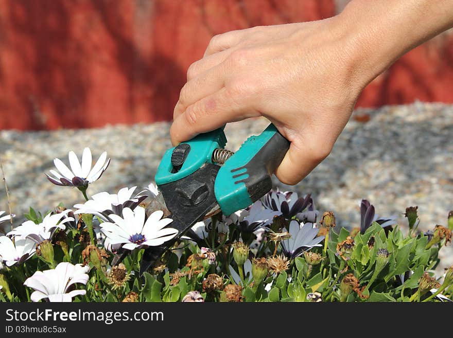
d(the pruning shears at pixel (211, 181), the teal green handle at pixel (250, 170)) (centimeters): 3.2
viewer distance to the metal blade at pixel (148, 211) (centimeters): 57.5
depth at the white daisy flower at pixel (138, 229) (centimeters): 52.3
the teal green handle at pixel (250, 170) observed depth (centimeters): 56.4
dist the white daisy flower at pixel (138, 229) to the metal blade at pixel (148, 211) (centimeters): 5.3
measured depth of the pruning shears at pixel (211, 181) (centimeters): 57.2
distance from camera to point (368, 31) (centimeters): 52.5
